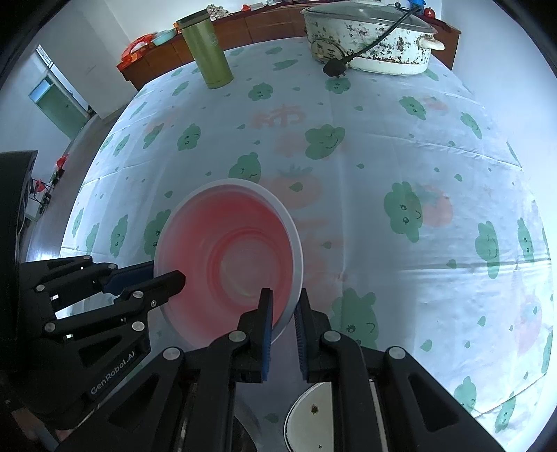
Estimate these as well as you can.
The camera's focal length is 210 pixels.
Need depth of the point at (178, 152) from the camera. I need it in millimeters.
287 mm or so.
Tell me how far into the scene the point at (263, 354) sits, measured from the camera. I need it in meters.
Maybe 0.072 m.
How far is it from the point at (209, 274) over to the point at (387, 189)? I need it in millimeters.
About 194 mm.
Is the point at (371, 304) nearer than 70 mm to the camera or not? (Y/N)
N
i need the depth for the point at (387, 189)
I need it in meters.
The depth is 0.202 m.
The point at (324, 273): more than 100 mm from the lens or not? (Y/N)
Y
